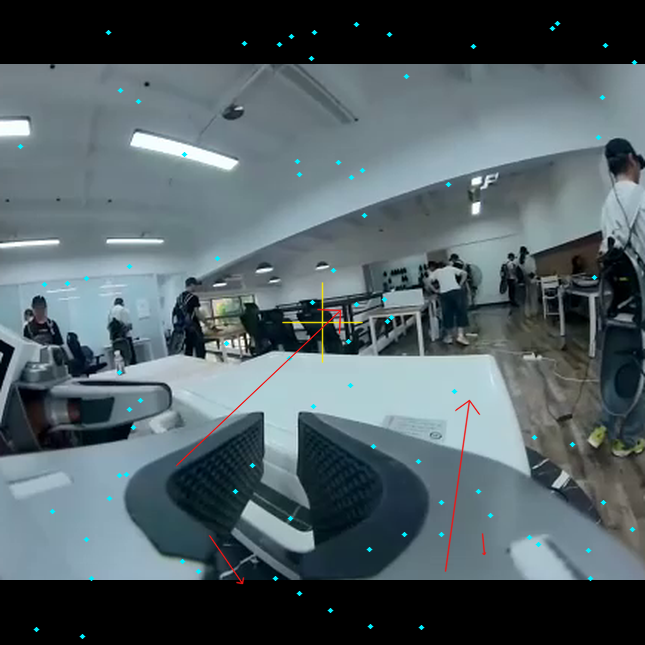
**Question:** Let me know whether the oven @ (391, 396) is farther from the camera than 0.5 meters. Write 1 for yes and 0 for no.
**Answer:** 0

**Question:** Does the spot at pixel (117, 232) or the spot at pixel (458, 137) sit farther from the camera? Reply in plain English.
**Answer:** My answer is the spot at pixel (117, 232).

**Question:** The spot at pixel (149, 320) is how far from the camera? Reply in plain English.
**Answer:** Around 4.45 meters.

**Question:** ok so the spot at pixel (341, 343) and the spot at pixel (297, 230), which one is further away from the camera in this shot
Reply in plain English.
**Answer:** It would be the spot at pixel (297, 230).

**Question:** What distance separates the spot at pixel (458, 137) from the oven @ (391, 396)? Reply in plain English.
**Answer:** Estimated: 3.02 meters.

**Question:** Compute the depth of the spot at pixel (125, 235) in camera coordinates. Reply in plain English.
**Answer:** Estimated at 3.84 meters.

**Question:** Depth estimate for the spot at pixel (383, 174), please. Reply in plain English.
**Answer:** It's roughly 2.44 meters from the lens.

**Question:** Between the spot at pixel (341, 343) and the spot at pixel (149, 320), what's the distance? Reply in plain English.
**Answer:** They're about 4.82 meters apart.

